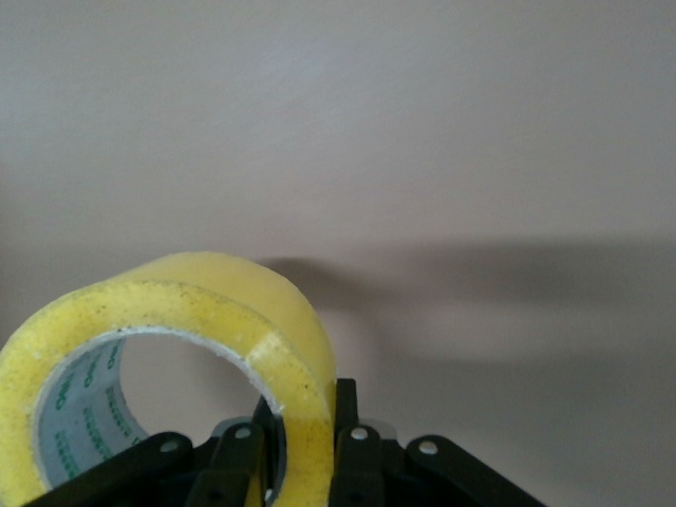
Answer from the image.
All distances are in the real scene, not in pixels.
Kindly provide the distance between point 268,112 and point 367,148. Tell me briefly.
roughly 0.056 metres

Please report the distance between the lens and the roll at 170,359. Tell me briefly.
0.255 metres, roughly.

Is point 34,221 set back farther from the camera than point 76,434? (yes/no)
yes

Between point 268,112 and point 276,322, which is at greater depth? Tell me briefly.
Point 268,112 is deeper.

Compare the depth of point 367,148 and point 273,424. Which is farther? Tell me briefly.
Point 367,148 is the more distant one.

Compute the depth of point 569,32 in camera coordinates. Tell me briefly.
The camera is 0.180 metres from point 569,32.

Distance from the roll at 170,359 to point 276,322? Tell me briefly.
0.167 metres

